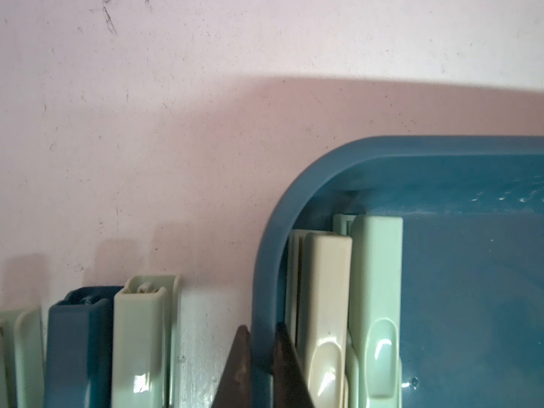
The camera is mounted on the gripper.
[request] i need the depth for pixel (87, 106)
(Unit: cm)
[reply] 13.3
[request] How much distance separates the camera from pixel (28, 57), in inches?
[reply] 5.0
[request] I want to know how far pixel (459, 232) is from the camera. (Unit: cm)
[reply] 16.8
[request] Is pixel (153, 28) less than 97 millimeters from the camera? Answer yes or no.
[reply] no
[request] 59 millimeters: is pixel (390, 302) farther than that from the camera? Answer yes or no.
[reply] yes
